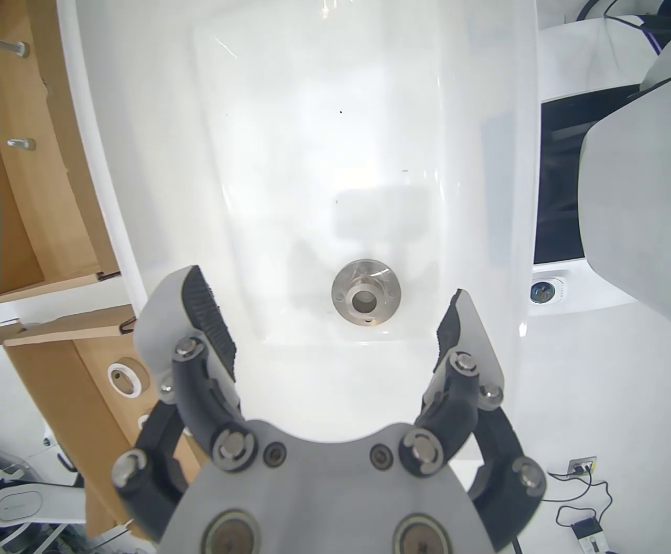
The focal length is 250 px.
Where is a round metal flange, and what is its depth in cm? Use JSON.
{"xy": [367, 289], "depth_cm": 18.7}
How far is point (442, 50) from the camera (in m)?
0.153
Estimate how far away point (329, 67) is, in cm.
16.8
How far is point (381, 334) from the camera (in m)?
0.222
